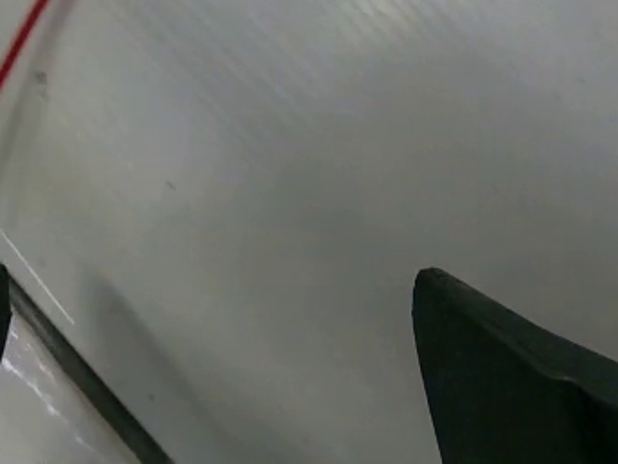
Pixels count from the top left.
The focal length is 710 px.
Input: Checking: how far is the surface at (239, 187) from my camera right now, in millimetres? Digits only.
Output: 177
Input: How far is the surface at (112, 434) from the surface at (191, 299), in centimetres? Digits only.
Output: 4
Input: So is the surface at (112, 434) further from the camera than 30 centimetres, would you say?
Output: Nope
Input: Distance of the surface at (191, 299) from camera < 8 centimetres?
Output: Nope
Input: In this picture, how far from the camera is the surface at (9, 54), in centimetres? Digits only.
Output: 18
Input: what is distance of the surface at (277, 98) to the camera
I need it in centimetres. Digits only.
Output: 17
